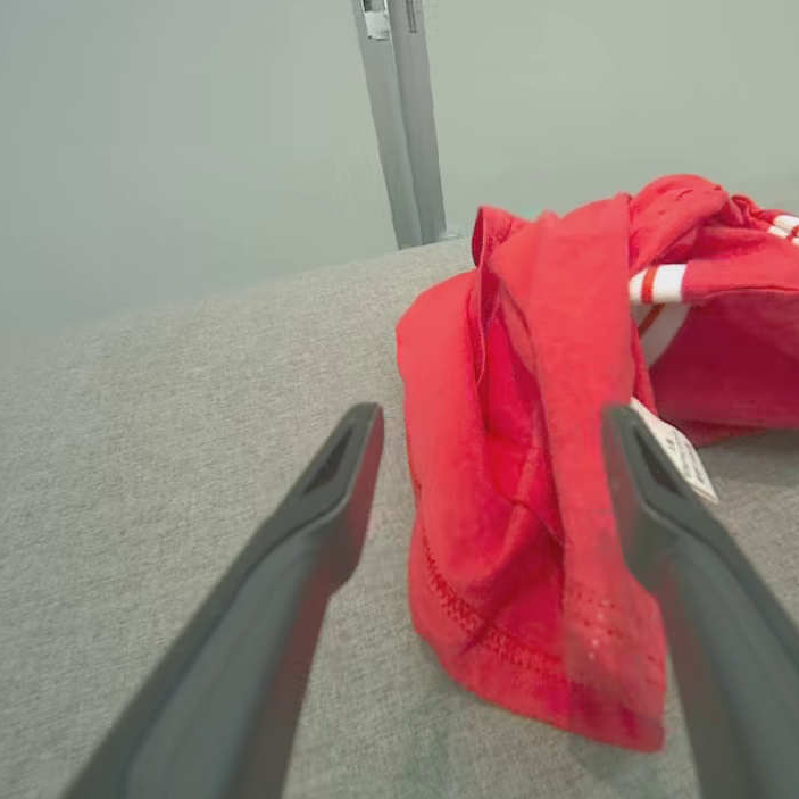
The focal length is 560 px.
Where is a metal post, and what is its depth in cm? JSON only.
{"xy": [401, 115], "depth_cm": 62.7}
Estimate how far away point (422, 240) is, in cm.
71.5
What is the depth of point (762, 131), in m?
0.790
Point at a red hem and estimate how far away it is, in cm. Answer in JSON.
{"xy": [532, 615], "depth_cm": 15.6}
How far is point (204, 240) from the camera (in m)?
0.624
